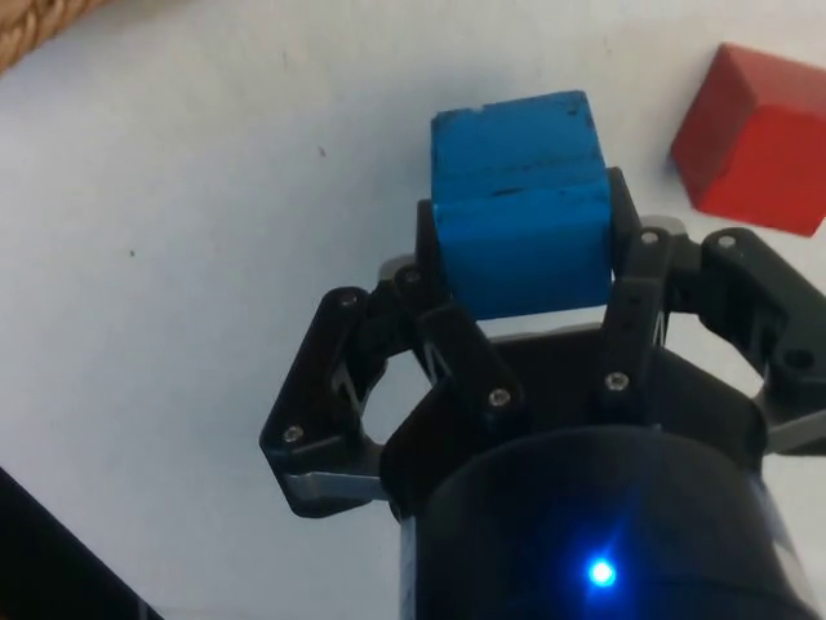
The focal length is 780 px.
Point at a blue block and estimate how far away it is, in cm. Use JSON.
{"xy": [523, 204], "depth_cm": 19.7}
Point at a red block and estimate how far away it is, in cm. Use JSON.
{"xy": [762, 140], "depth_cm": 28.3}
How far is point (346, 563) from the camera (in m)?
0.569
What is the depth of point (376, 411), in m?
0.460
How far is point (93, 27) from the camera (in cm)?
31.3
